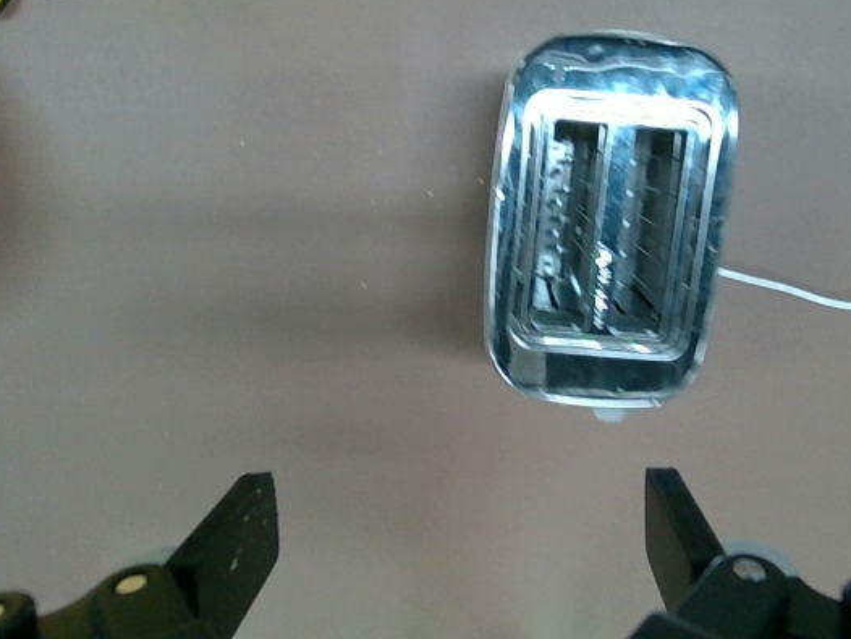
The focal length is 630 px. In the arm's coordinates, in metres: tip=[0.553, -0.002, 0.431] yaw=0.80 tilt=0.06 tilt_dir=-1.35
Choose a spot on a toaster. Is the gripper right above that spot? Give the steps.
Toaster: at (610, 251)
Spot straight below the gripper: (494, 278)
Gap right in the image ≈ 0.077 m
Gap up in the image ≈ 0.017 m
Image right, in the arm's axes = (cos(yaw), sin(yaw)) = (cos(0.80), sin(0.80)) = (0.697, 0.717)
Image up, in the arm's axes = (-sin(yaw), cos(yaw)) = (-0.717, 0.697)
Move = gap right × image right + gap up × image up = 0.077 × (0.697, 0.717) + 0.017 × (-0.717, 0.697) = (0.041, 0.067) m
Target = tip + move = (0.553, -0.002) + (0.041, 0.067) = (0.594, 0.065) m
Length of the move = √(0.041² + 0.067²) = 0.079 m
Lined up (within 0.02 m)? 0.079 ≥ 0.02, so no
